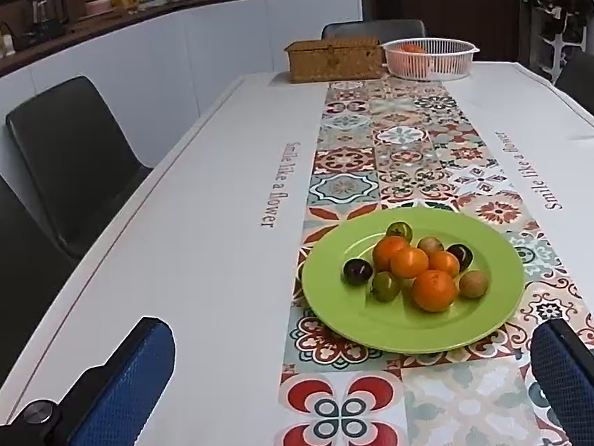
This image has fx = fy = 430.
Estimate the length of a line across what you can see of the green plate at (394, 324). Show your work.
Physical span ≈ 21.5 cm
Edge pixels: (302, 280), (524, 280)
Apparent span = 524 - 302 = 222 px
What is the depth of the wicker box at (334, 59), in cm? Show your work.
Physical span ≈ 25.0 cm
Edge pixels: (289, 62), (381, 57)
Apparent span = sqrt((381 - 289)^2 + (62 - 57)^2) = 92 px
Depth = focal length * physical span / apparent span = 430 * 25.0 / 92 = 116.8 cm
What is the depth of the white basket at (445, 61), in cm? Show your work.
Physical span ≈ 23.3 cm
Edge pixels: (385, 59), (471, 59)
Apparent span = 471 - 385 = 86 px
Depth = focal length * physical span / apparent span = 430 * 23.3 / 86 = 116.5 cm
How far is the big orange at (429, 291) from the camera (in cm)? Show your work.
Physical span ≈ 4.1 cm
Edge pixels: (411, 291), (456, 291)
Apparent span = 456 - 411 = 45 px
Depth = focal length * physical span / apparent span = 430 * 4.1 / 45 = 39.2 cm
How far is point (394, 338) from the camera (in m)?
0.348
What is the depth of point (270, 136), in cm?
81.9
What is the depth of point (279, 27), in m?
1.972
